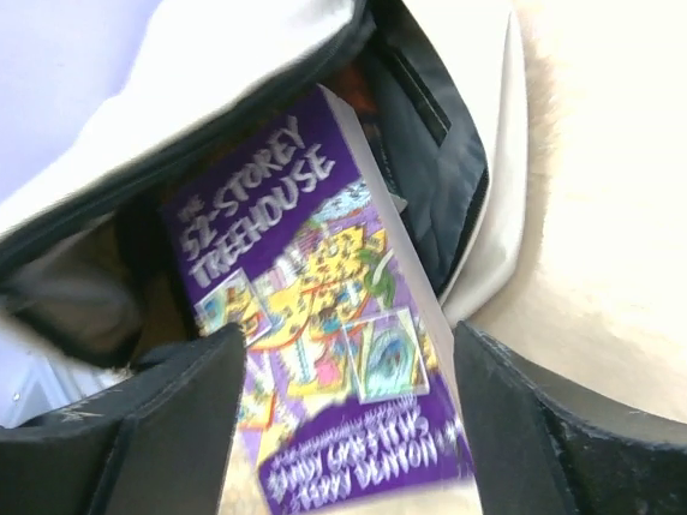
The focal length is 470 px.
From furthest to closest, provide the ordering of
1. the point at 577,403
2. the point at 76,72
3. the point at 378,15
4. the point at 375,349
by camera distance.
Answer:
the point at 76,72 > the point at 378,15 > the point at 375,349 > the point at 577,403

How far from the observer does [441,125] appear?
273mm

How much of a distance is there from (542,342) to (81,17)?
467 millimetres

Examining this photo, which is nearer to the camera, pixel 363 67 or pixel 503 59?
pixel 503 59

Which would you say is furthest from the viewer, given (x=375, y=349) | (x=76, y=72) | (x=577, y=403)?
(x=76, y=72)

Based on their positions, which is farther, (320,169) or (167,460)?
(320,169)

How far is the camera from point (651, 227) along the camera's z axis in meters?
0.227

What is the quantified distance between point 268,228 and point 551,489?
8.17 inches

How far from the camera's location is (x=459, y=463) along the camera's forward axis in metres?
0.202

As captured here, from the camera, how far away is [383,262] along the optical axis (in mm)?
226

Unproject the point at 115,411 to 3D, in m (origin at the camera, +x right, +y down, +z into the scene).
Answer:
(-0.038, 0.026, 0.078)

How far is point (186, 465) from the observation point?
9.5cm

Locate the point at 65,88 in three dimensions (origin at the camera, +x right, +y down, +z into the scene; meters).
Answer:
(-0.262, -0.159, 0.452)

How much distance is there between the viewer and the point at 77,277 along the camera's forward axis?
8.02 inches

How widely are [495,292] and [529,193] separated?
0.205 ft

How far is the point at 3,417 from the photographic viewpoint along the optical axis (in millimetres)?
564

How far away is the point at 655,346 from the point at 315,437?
0.172 metres

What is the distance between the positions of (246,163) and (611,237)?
198 mm

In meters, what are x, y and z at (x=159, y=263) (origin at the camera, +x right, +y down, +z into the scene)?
(-0.124, 0.004, 0.319)

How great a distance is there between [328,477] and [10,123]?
0.426 m

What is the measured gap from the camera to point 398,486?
8.62 inches

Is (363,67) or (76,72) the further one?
(76,72)

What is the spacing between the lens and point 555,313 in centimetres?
24.5
